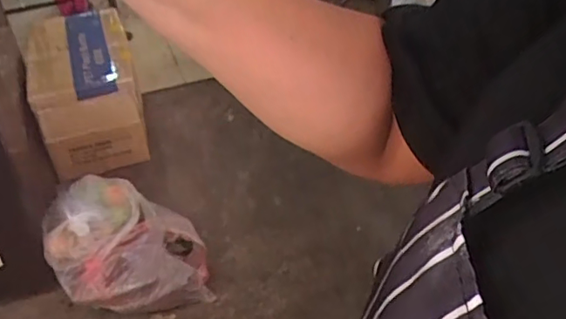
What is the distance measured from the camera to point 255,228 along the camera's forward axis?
63.82 inches

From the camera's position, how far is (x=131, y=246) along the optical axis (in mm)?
1363

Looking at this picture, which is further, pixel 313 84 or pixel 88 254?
pixel 88 254

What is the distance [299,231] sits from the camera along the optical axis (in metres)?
1.61

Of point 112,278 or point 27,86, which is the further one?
point 27,86

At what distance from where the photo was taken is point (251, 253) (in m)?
1.58

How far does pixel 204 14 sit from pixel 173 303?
129.1cm

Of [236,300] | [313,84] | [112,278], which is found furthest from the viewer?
[236,300]

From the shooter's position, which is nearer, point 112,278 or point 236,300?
point 112,278

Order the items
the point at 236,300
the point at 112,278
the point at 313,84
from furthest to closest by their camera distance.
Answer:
the point at 236,300 > the point at 112,278 > the point at 313,84

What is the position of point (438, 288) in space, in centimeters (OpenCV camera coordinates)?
(6.0, 5.0, 21.9)

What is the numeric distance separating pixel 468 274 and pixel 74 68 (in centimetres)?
150.3

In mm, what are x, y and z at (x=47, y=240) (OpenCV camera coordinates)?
(-564, 193, 1336)

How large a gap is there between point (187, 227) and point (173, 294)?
17.9 centimetres

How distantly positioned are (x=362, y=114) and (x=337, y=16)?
0.186 feet

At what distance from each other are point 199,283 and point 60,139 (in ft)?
2.01

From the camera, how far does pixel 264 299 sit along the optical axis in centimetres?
147.2

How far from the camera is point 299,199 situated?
165.9 centimetres

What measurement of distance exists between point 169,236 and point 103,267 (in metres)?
0.18

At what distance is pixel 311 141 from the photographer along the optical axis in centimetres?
32.8

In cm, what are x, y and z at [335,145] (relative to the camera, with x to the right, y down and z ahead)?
(3.0, -0.8, 32.9)

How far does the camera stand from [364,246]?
1.56m

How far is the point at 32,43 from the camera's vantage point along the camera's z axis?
1.86 metres
